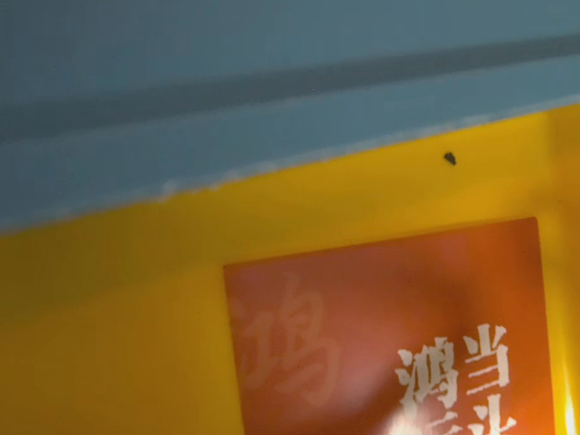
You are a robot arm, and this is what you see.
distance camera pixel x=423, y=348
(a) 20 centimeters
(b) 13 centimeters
(b) 13 centimeters
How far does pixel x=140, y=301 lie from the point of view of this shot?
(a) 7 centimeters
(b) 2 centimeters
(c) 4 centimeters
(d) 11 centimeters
(d) 11 centimeters
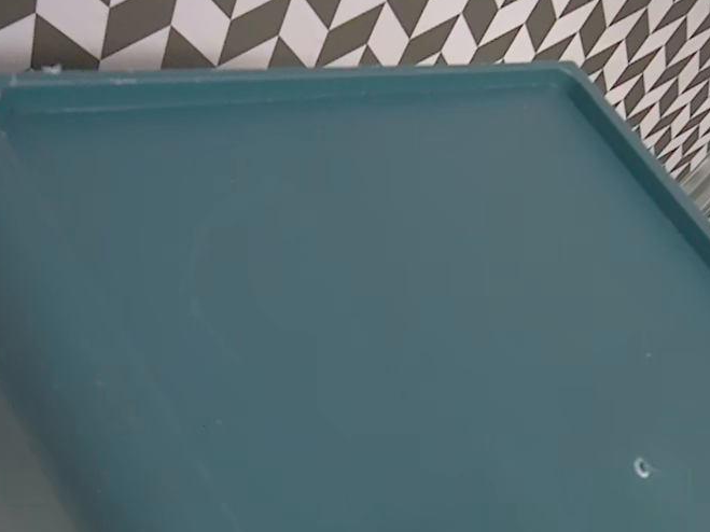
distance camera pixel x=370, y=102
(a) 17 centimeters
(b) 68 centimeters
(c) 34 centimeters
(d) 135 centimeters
(a) 17 centimeters
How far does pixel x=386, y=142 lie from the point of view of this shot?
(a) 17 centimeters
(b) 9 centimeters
(a) 17 centimeters
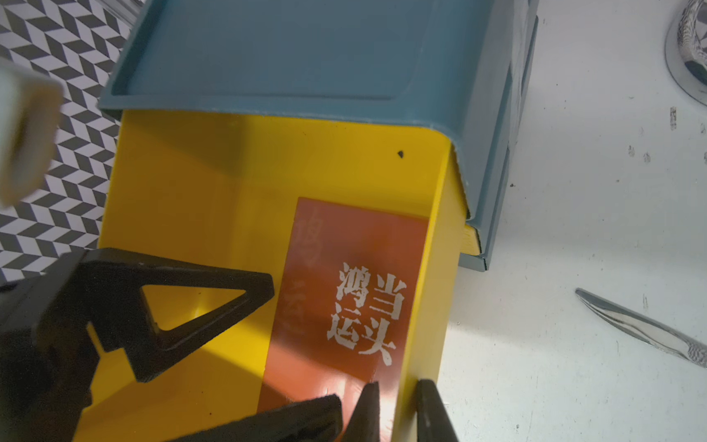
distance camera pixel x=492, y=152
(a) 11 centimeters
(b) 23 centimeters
(a) 11 centimeters
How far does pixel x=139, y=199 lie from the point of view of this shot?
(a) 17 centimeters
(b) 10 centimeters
(a) 17 centimeters
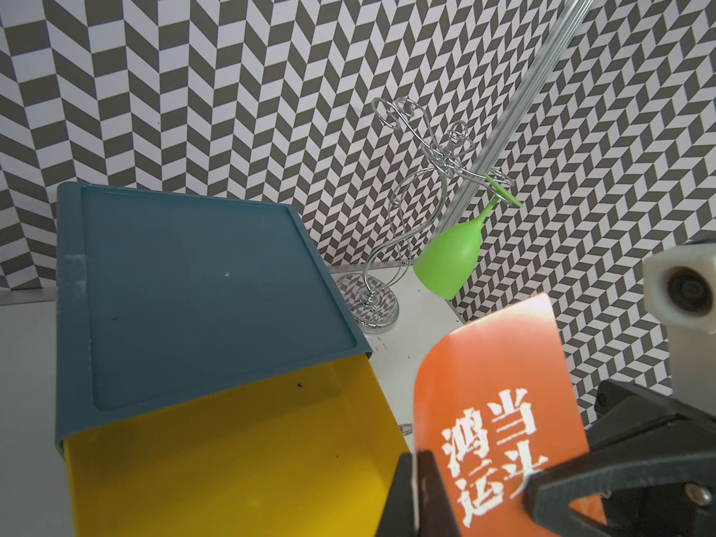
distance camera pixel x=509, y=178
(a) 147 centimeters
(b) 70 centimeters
(b) 70 centimeters
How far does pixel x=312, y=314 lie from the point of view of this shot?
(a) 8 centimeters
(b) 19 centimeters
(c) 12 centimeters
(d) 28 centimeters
(d) 28 centimeters
